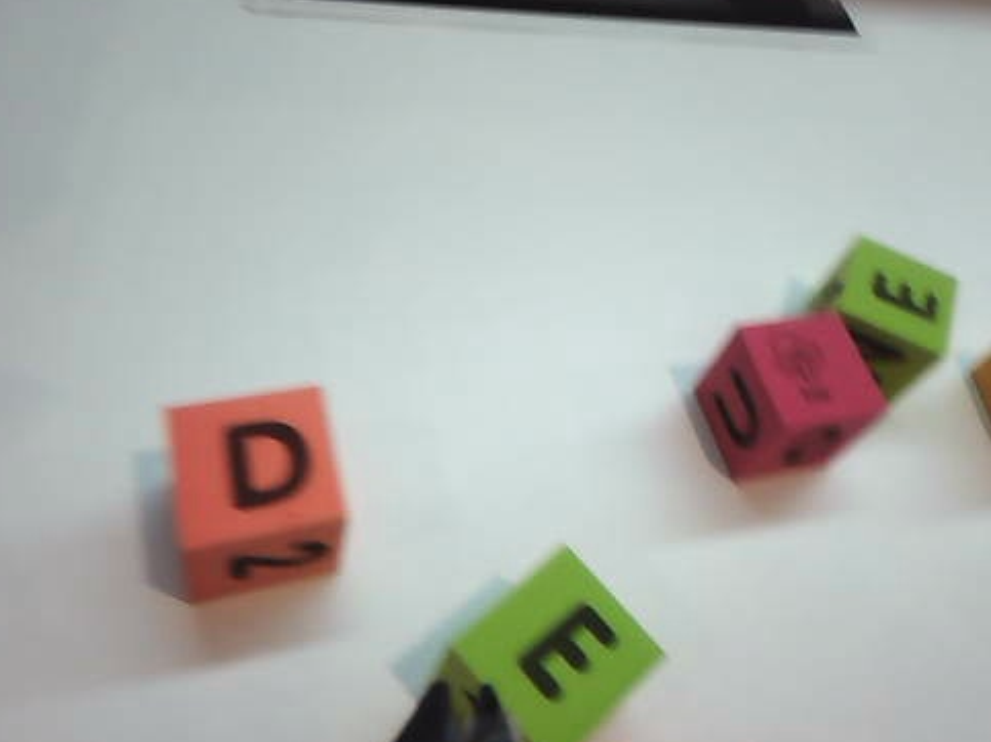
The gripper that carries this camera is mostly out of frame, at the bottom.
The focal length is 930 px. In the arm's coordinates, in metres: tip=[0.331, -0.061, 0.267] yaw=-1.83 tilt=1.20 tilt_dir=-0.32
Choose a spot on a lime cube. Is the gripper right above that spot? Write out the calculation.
Lime cube: pixel (555, 650)
Going straight down, the gripper lands: below the image
Offset right in the image: about 0.044 m
Offset up in the image: about 0.080 m
Image right, in the arm's axes = (cos(yaw), sin(yaw)) = (cos(-1.83), sin(-1.83)) = (-0.256, -0.967)
Image up, in the arm's axes = (-sin(yaw), cos(yaw)) = (0.967, -0.256)
Move = offset right * image right + offset up * image up = 0.044 * (-0.256, -0.967) + 0.080 * (0.967, -0.256) = (0.066, -0.063) m
New position = tip + move = (0.331, -0.061) + (0.066, -0.063) = (0.397, -0.124) m
Distance to move = sqrt(0.066^2 + (-0.063)^2) = 0.091 m
Lined up (within 0.02 m)? 0.091 >= 0.02, so no
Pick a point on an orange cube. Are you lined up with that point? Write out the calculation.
Orange cube: pixel (257, 492)
Going straight down, the gripper lands: below the image
Offset right in the image: about -0.054 m
Offset up in the image: about 0.119 m
Image right, in the arm's axes = (cos(yaw), sin(yaw)) = (cos(-1.83), sin(-1.83)) = (-0.256, -0.967)
Image up, in the arm's axes = (-sin(yaw), cos(yaw)) = (0.967, -0.256)
Move = offset right * image right + offset up * image up = -0.054 * (-0.256, -0.967) + 0.119 * (0.967, -0.256) = (0.129, 0.022) m
New position = tip + move = (0.331, -0.061) + (0.129, 0.022) = (0.460, -0.039) m
Distance to move = sqrt(0.129^2 + 0.022^2) = 0.131 m
Lined up (within 0.02 m)? 0.131 >= 0.02, so no
